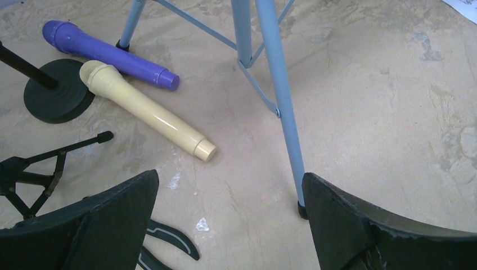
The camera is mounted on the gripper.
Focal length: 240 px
**Question:** Suppose a robot drags the round-base mic holder at <57, 104> a little to the right. Relative to the image, is that away from the centre or toward the centre?
**Answer:** toward the centre

**Question:** If air were blown at the tan microphone at <102, 78> from the photo's middle outward, which way would the tan microphone at <102, 78> be pushed, left or right?
**Answer:** left

